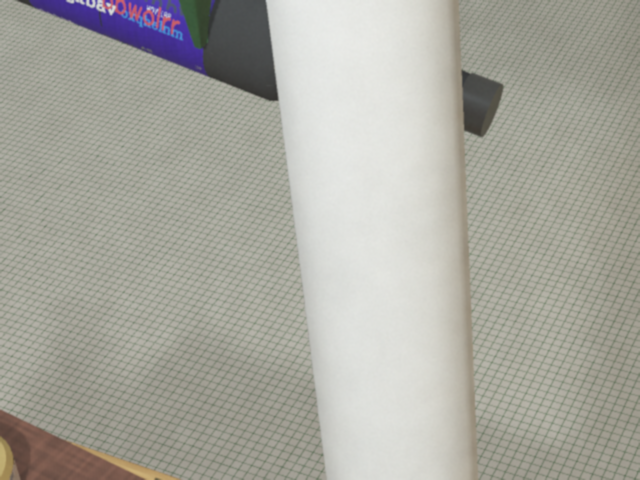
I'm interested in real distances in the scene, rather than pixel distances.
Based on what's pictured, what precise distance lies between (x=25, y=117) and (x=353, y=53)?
2.580m

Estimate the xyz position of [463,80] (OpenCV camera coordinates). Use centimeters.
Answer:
(7.4, -8.3, 78.2)

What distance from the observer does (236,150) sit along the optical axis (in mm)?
2817

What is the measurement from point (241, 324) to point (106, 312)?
0.759ft

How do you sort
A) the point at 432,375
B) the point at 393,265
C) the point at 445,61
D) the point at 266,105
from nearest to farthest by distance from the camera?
the point at 445,61 < the point at 393,265 < the point at 432,375 < the point at 266,105

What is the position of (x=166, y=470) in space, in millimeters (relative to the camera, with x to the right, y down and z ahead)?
(-224, 337, 2208)

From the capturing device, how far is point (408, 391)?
21.14 inches

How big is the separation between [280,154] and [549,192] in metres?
0.504

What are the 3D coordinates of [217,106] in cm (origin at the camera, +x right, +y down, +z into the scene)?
(-19.9, -26.0, 293.6)

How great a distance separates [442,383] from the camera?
0.542 metres

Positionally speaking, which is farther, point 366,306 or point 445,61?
point 366,306

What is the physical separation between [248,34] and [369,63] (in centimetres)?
33.5

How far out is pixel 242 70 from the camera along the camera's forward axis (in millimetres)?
796

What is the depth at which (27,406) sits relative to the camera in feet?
7.660

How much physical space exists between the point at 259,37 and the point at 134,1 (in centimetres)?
7.3

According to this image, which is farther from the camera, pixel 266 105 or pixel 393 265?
pixel 266 105

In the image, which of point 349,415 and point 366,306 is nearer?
point 366,306

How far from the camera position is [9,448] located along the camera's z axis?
104.1cm

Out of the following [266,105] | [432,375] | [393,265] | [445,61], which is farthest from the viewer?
[266,105]

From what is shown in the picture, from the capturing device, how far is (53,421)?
230.5cm

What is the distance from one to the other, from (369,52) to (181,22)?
356 mm

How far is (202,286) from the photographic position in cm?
252.2

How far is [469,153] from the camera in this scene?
2.751m
